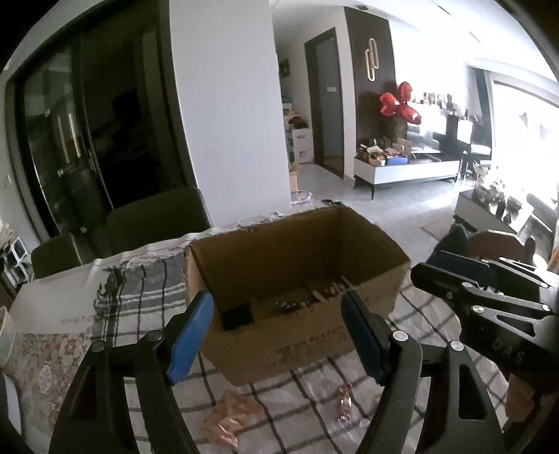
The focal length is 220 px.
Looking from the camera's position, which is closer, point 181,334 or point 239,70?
point 181,334

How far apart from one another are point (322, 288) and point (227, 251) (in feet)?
0.585

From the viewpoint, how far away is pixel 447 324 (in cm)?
25.4

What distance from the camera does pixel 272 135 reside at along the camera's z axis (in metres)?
1.213

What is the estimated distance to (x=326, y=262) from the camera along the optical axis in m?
0.356

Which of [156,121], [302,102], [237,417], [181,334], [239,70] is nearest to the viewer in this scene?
[181,334]

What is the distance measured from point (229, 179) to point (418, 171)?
2254mm

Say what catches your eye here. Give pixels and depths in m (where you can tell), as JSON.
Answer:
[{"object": "dark packet", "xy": [237, 316], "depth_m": 0.328}, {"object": "crinkled pinkish wrapper", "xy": [227, 415], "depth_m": 0.177}, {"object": "white basket", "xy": [7, 335]}, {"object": "open cardboard box", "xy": [314, 342], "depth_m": 0.213}, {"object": "white pillar", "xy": [227, 104], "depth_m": 1.031}, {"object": "small wrapped candy", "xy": [344, 401], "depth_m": 0.196}]

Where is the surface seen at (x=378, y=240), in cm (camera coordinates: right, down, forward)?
(12.8, 0.4, 25.2)

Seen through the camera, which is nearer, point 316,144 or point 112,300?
point 112,300

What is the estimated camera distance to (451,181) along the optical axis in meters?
2.538

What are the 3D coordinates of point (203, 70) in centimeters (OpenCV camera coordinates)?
(-40.6, -92.8, 87.1)

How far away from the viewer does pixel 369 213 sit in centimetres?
194.7

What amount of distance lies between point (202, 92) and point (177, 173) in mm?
548

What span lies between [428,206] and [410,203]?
241 mm

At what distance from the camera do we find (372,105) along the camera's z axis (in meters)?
1.945

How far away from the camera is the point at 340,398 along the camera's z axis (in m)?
0.210

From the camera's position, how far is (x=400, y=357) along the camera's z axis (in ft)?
0.186
